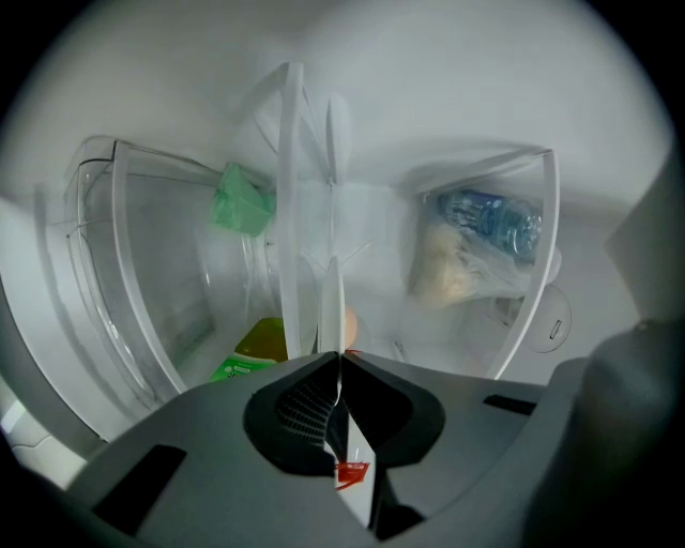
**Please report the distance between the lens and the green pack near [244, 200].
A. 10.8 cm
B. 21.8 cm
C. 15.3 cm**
B. 21.8 cm

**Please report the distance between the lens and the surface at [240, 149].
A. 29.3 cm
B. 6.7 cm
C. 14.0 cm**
C. 14.0 cm

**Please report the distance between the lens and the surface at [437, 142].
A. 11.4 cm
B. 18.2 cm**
A. 11.4 cm

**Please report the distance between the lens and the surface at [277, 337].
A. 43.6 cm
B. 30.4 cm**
B. 30.4 cm

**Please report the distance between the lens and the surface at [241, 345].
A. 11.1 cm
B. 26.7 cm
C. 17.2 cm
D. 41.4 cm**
B. 26.7 cm

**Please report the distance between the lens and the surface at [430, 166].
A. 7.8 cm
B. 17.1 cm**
B. 17.1 cm

